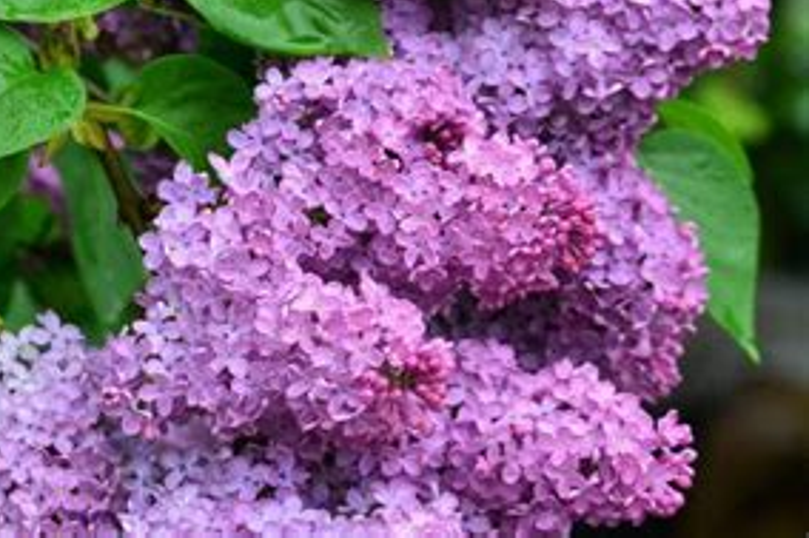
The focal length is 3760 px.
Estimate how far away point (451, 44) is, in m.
1.29
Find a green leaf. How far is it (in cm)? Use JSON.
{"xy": [716, 223], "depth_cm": 145.5}
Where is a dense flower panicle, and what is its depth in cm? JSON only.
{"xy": [588, 41], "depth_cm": 127.8}
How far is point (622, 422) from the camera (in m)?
1.24
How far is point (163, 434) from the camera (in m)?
1.23
